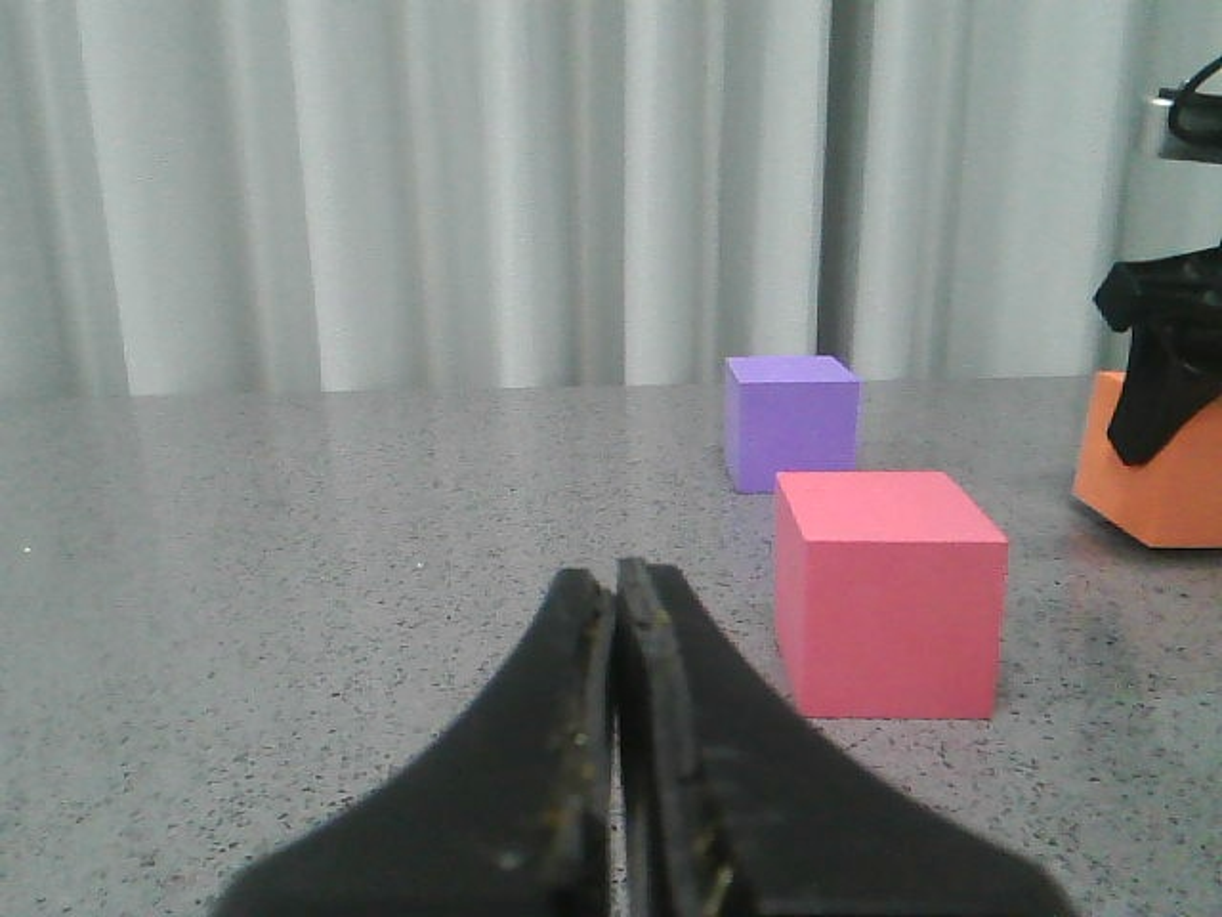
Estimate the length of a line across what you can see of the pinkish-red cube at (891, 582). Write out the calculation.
Physical size ≈ 8.2 cm
Opposite edges: (891, 472), (891, 717)
Apparent size = 717 − 472 = 245 px
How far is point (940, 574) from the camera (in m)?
0.280
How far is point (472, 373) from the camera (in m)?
0.744
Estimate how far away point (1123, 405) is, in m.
0.409
